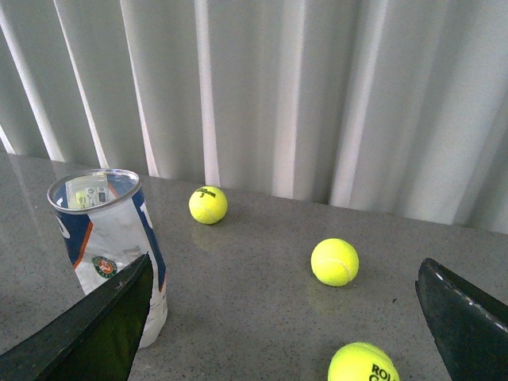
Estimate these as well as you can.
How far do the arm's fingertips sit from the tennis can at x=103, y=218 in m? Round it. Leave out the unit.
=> 0.21
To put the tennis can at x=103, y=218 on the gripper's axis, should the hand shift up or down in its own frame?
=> down
